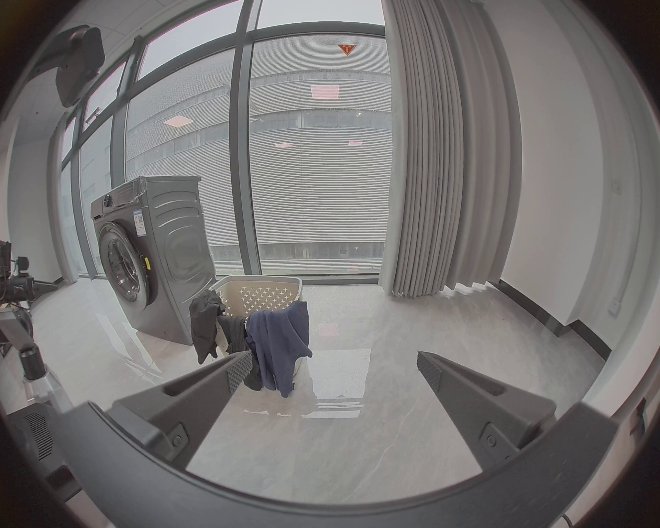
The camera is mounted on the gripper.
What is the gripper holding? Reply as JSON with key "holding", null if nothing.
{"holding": null}
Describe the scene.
A bright room with a shiny, pale floor has tall windows along one side and a long grey curtain. A dark washing machine stands near the windows, beside a light-coloured basket with dark clothes hanging over its edge. The open jaws of a gripper are in the foreground.
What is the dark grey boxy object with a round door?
A front-loading washing machine
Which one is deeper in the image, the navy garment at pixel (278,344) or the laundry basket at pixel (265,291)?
the laundry basket
